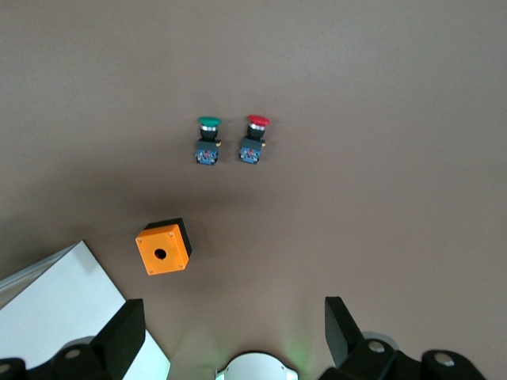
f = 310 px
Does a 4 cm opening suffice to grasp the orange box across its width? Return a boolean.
false
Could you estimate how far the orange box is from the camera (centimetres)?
approximately 54.4 cm
